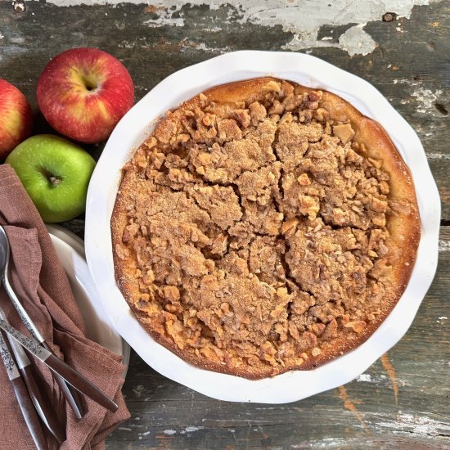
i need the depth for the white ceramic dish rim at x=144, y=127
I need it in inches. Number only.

20.8

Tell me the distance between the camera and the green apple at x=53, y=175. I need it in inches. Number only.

21.7

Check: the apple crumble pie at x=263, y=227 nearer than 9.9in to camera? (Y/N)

N

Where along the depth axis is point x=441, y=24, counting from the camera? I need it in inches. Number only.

22.6

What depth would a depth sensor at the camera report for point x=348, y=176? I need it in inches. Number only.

20.1

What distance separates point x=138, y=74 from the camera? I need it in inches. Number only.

23.1

